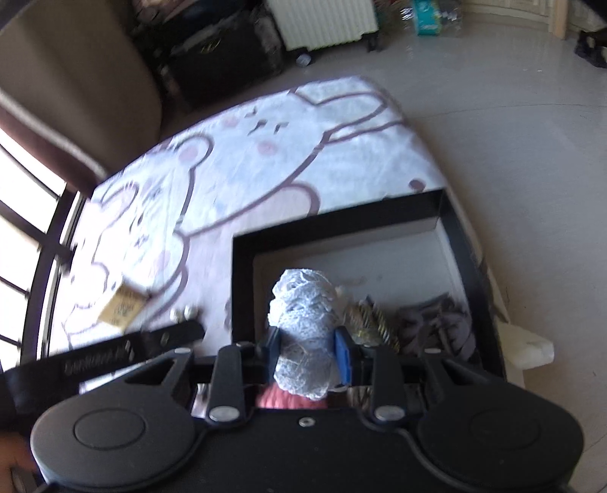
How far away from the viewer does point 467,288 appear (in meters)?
0.21

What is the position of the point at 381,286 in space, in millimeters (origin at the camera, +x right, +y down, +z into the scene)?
(68, 22, 263)

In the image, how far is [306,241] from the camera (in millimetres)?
272

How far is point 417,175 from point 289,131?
0.21 metres

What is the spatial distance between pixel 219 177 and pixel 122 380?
389 millimetres

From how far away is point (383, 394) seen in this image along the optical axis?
0.207 feet

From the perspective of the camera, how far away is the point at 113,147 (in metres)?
0.59

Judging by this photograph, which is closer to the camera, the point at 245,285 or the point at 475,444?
the point at 475,444

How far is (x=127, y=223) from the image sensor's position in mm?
437

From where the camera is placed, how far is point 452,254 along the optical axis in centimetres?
23.5

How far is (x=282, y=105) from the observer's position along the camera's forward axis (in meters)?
0.44

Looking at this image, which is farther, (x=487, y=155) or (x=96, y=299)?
(x=487, y=155)

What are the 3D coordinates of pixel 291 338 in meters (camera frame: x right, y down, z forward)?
(-0.009, 0.036, 0.132)

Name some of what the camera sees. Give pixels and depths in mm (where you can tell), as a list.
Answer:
- box [242,273]: 250 mm
- bunny [288,398]

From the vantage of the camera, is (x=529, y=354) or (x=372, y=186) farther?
(x=372, y=186)

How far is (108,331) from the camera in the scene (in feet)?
1.12

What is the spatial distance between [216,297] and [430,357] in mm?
270

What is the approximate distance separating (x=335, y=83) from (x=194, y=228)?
1.154ft
